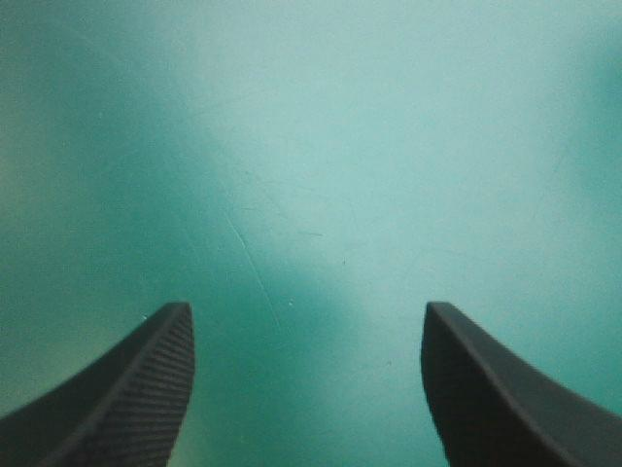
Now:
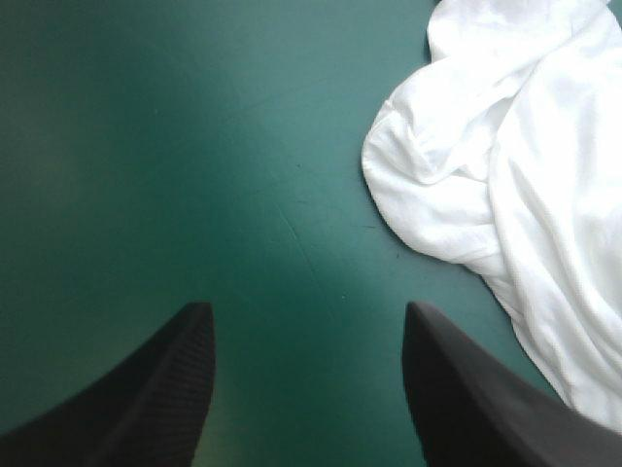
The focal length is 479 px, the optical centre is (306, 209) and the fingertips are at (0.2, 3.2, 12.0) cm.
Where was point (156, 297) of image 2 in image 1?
[99, 306]
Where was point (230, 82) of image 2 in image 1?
[178, 87]
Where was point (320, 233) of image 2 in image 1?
[267, 240]
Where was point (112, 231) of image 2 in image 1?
[50, 238]
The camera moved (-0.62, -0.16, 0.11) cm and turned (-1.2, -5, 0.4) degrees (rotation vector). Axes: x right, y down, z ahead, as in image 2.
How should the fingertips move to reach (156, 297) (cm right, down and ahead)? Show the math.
Match in image 1: (99, 306)
Lens distortion: small
With the camera's turn undone = (99, 306) rotated by (1.2, 5, -0.4) degrees = (148, 294)
Disparity in x = 148 − 156 = -8 px, too small to triangulate
Depth by eye ≈ 29.6 cm
Right of the camera = (x − centre x) × depth ÷ focal length = (156 − 306) × 29.6 ÷ 479 = -9.3 cm
Down from the camera = (y − centre y) × depth ÷ focal length = (297 − 209) × 29.6 ÷ 479 = 5.4 cm
Offset = (right, down, depth) − fingertips = (-9.3, 5.4, 29.6) − (0.2, 3.2, 12.0) = (-9.5, 2.2, 17.6) cm
If I closed now, would that point be between the fingertips? no
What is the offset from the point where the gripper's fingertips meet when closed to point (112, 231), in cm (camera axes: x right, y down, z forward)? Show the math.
Match in image 1: (50, 238)
Lens distortion: small, but there's too little parallax to triangulate reliably
Depth by eye ≈ 30.3 cm
Right of the camera = (x − centre x) × depth ÷ focal length = (112 − 306) × 30.3 ÷ 479 = -12.3 cm
Down from the camera = (y − centre y) × depth ÷ focal length = (231 − 209) × 30.3 ÷ 479 = 1.4 cm
Offset = (right, down, depth) − fingertips = (-12.3, 1.4, 30.3) − (0.2, 3.2, 12.0) = (-12.5, -1.8, 18.3) cm
If I closed now, would that point be between the fingertips? no
